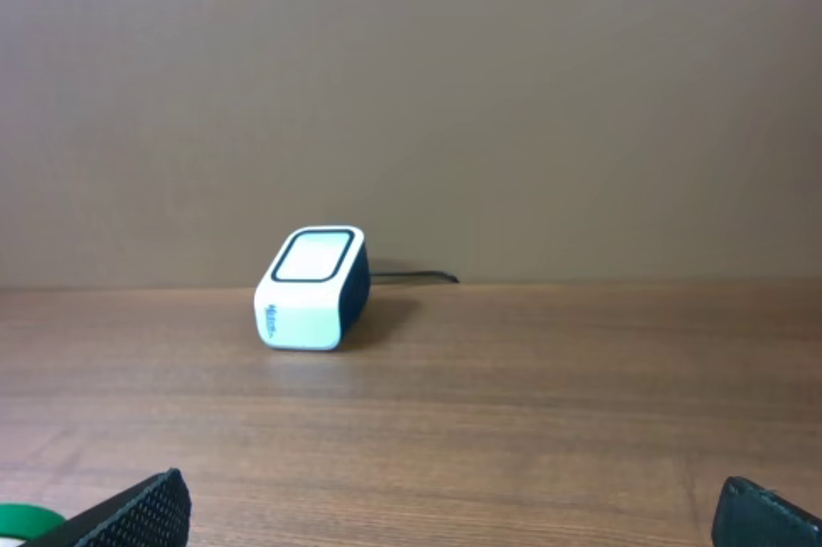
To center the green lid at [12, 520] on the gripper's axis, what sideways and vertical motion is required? Left 22.2 centimetres / down 14.3 centimetres
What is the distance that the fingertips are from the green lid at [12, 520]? About 29.4 centimetres
